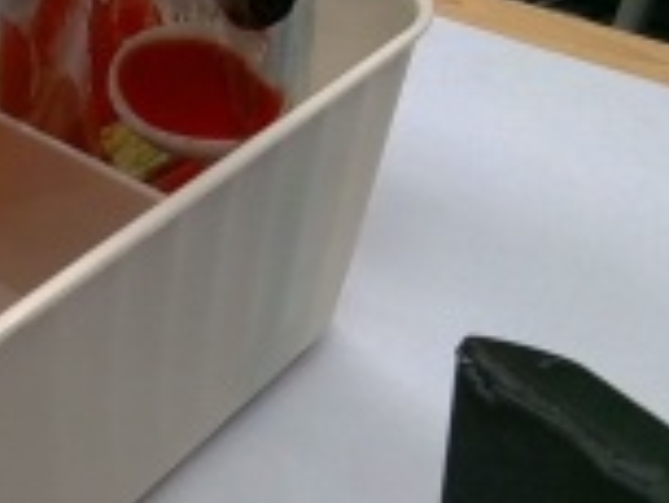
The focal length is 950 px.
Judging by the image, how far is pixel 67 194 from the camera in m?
0.213

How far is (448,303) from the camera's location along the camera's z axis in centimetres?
28.2

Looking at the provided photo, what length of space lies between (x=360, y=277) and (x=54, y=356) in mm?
155

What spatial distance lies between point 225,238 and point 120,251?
0.032 meters

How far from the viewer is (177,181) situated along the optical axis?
198 mm

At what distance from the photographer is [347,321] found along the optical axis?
0.884 feet

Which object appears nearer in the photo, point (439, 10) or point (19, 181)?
point (19, 181)

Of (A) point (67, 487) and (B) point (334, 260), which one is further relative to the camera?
(B) point (334, 260)

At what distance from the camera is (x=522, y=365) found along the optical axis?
9.8cm

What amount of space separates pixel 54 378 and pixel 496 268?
0.586 ft

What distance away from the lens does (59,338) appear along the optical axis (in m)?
0.137

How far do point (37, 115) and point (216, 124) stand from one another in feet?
0.213

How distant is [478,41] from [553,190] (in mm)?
100

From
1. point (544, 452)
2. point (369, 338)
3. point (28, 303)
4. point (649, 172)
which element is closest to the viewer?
point (544, 452)

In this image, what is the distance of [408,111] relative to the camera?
36.1 centimetres

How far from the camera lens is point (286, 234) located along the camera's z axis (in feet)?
0.639

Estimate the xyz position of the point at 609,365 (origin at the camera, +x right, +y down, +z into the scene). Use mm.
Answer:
(70, 31, 272)

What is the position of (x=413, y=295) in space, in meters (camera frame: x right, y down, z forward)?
(0.021, 0.013, 0.282)

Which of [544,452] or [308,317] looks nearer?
[544,452]

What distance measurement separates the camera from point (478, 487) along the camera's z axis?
0.322ft

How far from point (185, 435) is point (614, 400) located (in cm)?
13.1

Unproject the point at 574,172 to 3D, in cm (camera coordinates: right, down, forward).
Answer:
(7.5, -2.5, 34.1)

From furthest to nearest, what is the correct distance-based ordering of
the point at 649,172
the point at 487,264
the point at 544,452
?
1. the point at 649,172
2. the point at 487,264
3. the point at 544,452
